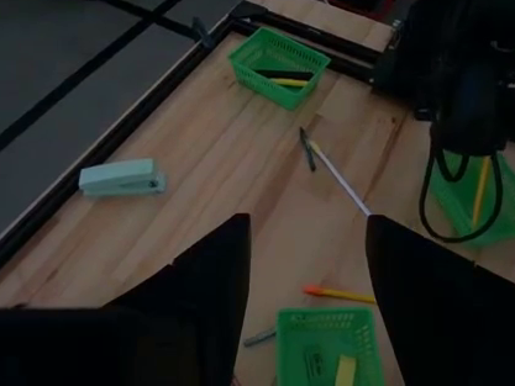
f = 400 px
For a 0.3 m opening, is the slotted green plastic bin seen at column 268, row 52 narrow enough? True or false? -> true
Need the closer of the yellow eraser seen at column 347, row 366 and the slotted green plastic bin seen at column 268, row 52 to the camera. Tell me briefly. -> The yellow eraser.
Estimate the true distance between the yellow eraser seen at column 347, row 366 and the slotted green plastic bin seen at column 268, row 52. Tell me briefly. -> Around 0.56 m, point to point.
